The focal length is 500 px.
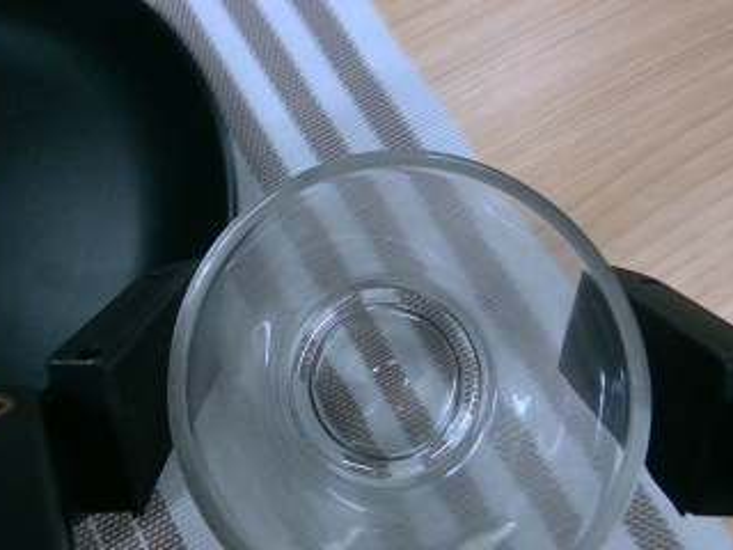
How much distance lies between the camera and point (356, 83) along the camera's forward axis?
0.183 metres

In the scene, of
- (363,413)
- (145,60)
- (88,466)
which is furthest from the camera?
(145,60)

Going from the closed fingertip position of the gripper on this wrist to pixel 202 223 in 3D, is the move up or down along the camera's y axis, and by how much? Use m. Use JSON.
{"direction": "up", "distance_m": 0.023}

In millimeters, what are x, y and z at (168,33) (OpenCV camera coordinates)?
(-65, -79, 158)

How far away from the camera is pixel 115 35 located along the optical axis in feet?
0.548

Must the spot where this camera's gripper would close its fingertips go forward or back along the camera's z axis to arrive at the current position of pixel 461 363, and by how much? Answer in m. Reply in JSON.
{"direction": "forward", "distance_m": 0.026}

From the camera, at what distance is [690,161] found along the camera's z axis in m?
0.177

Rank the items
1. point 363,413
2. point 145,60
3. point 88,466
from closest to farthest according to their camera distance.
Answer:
point 88,466, point 363,413, point 145,60

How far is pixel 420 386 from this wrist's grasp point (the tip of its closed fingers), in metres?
0.040

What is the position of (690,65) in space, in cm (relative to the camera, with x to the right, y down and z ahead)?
(11.7, -7.6, 18.3)

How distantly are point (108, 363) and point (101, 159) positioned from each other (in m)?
0.133

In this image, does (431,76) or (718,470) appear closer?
(718,470)

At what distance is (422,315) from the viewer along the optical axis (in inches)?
5.63

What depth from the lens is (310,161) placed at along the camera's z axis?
178 mm

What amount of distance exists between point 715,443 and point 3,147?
0.217m

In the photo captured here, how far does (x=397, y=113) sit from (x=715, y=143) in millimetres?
112

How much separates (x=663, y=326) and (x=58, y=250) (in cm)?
17.6

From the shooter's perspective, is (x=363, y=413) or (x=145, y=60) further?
(x=145, y=60)

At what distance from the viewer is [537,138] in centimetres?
17.9

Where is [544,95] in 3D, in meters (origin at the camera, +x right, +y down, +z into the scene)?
(0.064, -0.065, 0.182)

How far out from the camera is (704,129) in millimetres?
179

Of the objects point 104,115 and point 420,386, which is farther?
point 104,115

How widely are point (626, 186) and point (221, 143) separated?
138 millimetres

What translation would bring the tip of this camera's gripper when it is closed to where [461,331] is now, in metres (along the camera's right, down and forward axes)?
(0.021, 0.009, 0.025)

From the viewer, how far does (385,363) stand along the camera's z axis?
0.145m

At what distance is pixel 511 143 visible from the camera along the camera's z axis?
0.587 ft
